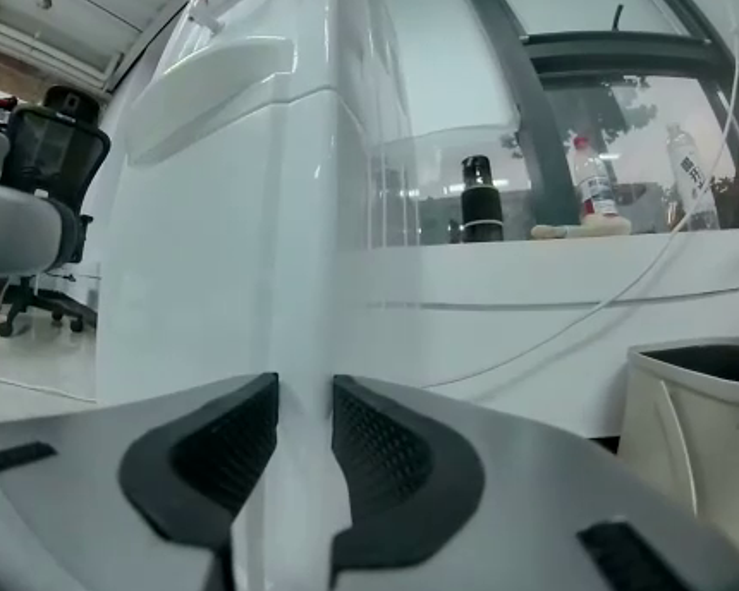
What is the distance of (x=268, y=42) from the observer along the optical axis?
0.327ft

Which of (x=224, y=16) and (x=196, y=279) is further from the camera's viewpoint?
(x=224, y=16)

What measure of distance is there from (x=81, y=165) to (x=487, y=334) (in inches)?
62.95

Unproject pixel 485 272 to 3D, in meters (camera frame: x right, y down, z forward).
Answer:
(0.176, -0.031, 0.391)

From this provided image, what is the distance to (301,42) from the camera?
107mm

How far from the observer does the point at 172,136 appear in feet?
0.42

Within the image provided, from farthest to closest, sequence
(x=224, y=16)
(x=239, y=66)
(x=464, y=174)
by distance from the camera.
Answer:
1. (x=464, y=174)
2. (x=224, y=16)
3. (x=239, y=66)

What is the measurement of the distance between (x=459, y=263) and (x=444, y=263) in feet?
0.08

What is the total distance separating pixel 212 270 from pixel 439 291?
1.135 feet

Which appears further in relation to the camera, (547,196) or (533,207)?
(533,207)

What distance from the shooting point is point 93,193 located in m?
1.20

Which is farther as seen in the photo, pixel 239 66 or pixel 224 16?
pixel 224 16

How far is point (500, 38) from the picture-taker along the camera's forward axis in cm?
57.2

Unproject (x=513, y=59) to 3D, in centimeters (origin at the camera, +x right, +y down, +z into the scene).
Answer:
(48.3, -67.6, 57.0)

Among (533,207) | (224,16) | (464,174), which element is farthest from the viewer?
(533,207)

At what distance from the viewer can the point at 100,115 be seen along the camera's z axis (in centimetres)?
151.4

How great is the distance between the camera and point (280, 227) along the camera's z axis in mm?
117

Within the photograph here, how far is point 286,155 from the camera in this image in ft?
0.37

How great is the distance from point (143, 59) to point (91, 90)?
101.4 centimetres

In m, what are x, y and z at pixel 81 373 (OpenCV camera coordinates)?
(-0.833, 0.287, 0.486)

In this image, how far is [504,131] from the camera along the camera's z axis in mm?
662

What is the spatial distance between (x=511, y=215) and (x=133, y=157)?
32.07 inches
